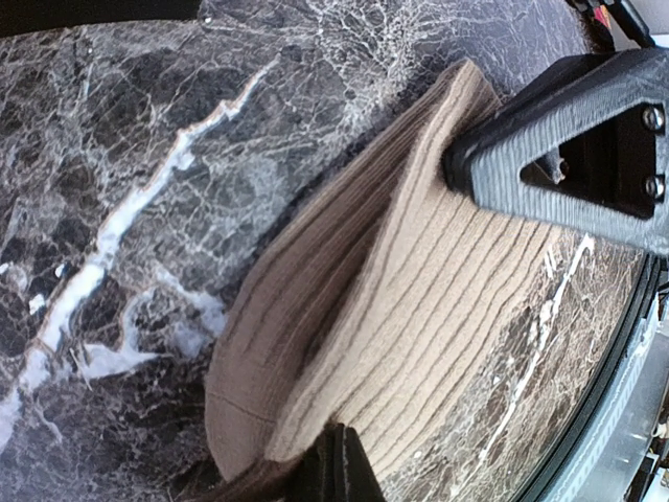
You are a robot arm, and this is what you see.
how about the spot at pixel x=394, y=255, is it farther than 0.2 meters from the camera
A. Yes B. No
B. No
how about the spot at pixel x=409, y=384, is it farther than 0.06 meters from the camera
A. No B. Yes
B. Yes
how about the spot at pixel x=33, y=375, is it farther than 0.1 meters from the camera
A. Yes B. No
B. No
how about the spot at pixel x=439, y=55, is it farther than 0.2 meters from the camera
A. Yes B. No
B. No
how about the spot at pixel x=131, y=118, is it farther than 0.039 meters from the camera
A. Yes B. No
A. Yes
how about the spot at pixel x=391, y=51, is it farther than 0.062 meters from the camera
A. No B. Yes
B. Yes
